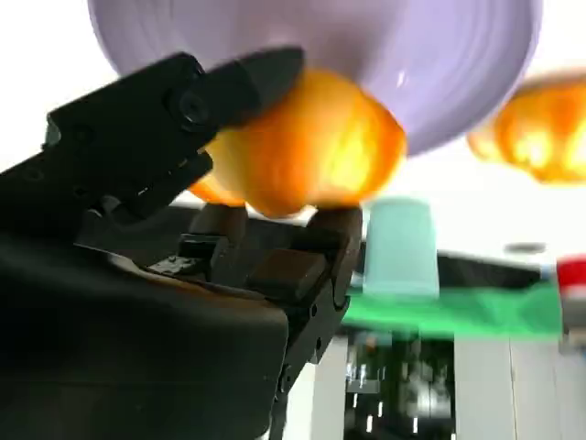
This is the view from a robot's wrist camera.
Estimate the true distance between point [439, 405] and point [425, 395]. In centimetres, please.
15.1 centimetres.

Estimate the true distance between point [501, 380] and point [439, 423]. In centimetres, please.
185.7 centimetres.

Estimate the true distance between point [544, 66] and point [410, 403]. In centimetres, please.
382.8 centimetres.

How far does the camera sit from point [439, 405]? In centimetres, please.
338.1 centimetres.

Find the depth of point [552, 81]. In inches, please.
7.4 inches.

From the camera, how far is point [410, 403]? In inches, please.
134.1 inches.

